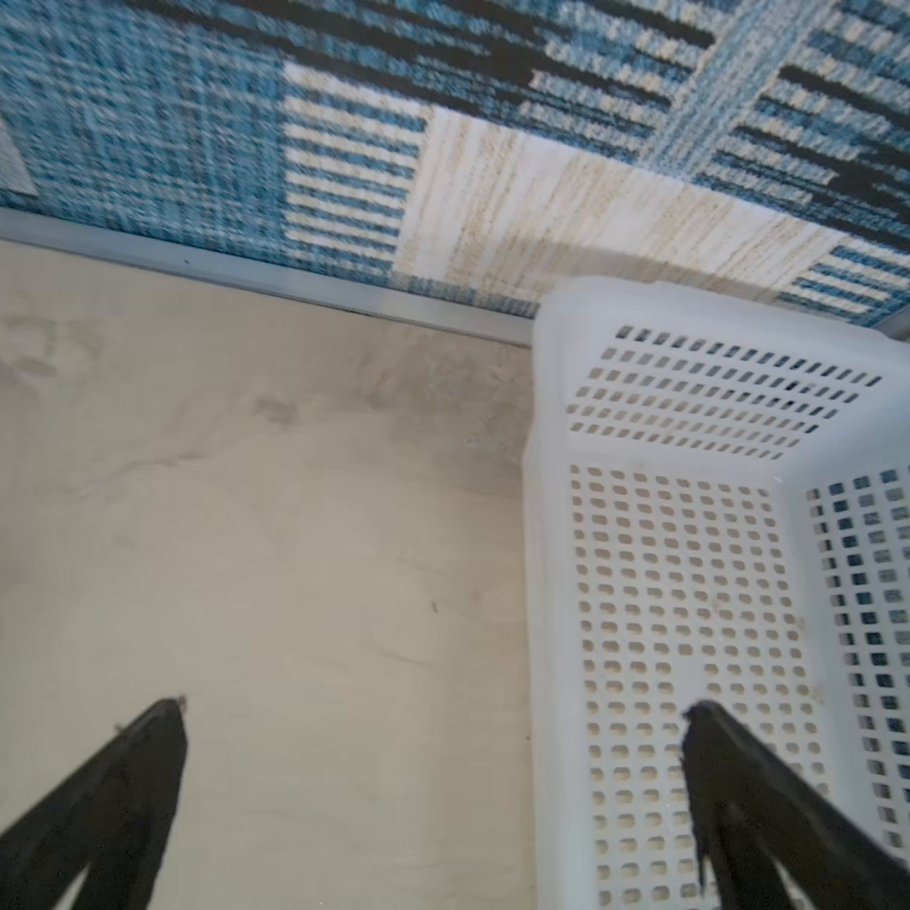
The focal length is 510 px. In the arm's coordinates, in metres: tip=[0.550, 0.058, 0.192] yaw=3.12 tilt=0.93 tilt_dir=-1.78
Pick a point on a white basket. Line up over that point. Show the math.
White basket: at (786, 554)
Where the gripper would land: (350, 720)
Error right in the image ≈ 0.286 m
Error up in the image ≈ 0.096 m
Image right, in the arm's axes = (cos(yaw), sin(yaw)) = (cos(3.12), sin(3.12)) = (-1.000, 0.022)
Image up, in the arm's axes = (-sin(yaw), cos(yaw)) = (-0.022, -1.000)
Move = error right × image right + error up × image up = 0.286 × (-1.000, 0.022) + 0.096 × (-0.022, -1.000) = (-0.288, -0.090) m
Goal = tip + move = (0.550, 0.058) + (-0.288, -0.090) = (0.262, -0.032) m
Length of the move = √((-0.288)² + (-0.090)²) = 0.302 m
Lined up before moving (within 0.02 m)? 0.302 ≥ 0.02, so no
